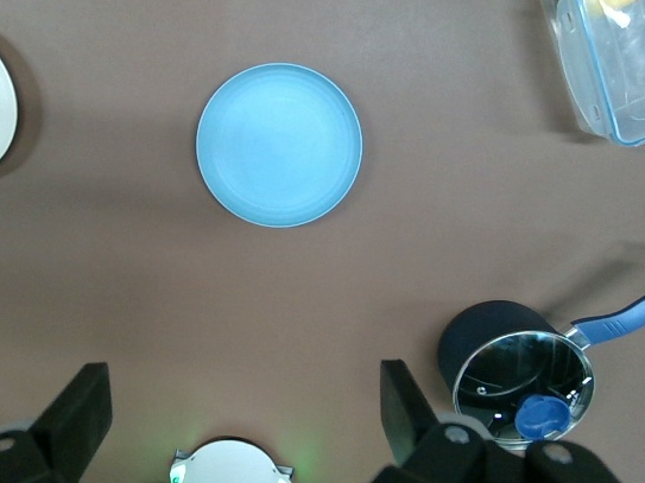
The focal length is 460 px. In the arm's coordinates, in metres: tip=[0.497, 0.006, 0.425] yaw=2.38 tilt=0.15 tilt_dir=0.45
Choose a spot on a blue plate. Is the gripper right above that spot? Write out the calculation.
Blue plate: pixel (278, 144)
Where the gripper would land: (283, 160)
Offset right in the image ≈ -0.005 m
Offset up in the image ≈ 0.020 m
Image right, in the arm's axes = (cos(yaw), sin(yaw)) = (cos(2.38), sin(2.38)) = (-0.724, 0.690)
Image up, in the arm's axes = (-sin(yaw), cos(yaw)) = (-0.690, -0.724)
Move = offset right * image right + offset up * image up = -0.005 * (-0.724, 0.690) + 0.020 * (-0.690, -0.724) = (-0.010, -0.018) m
Target = tip + move = (0.497, 0.006) + (-0.010, -0.018) = (0.487, -0.012) m
Length of the move = sqrt((-0.010)^2 + (-0.018)^2) = 0.021 m
Lined up (within 0.02 m)? 0.021 >= 0.02, so no
